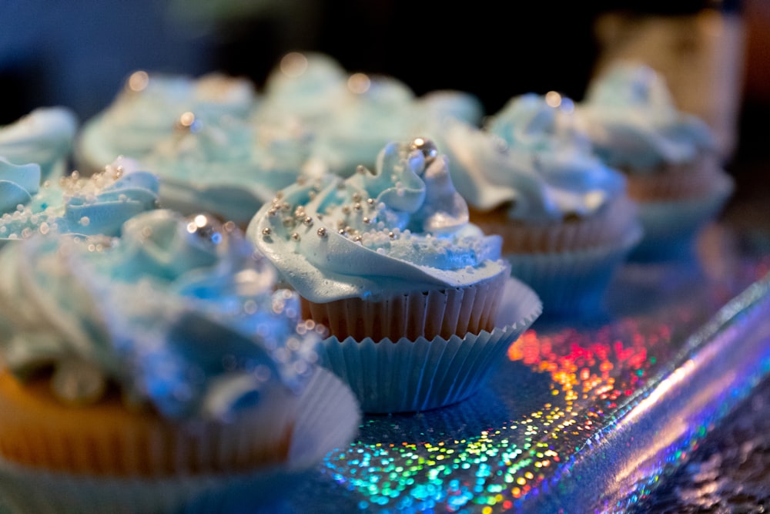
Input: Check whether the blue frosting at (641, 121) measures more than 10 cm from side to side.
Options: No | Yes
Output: No
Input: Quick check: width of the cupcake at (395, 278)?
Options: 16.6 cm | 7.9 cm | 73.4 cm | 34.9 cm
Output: 7.9 cm
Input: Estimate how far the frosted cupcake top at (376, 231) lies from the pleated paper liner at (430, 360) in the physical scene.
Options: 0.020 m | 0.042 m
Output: 0.042 m
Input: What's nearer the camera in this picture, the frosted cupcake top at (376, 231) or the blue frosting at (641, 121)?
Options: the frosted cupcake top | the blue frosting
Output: the frosted cupcake top
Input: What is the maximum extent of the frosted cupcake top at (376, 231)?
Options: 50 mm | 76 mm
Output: 76 mm
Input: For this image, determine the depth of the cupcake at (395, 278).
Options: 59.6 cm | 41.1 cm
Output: 41.1 cm
